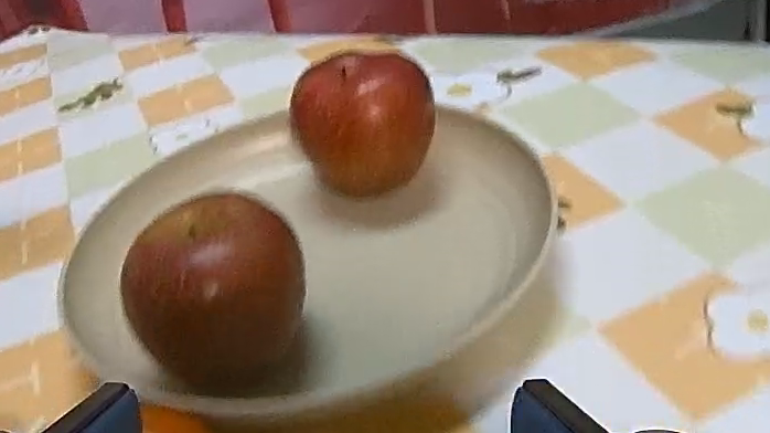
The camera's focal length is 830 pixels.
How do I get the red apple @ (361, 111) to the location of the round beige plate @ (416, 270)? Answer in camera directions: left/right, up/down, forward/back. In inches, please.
0.8in to the right, 2.4in down, 0.7in back
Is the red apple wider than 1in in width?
yes
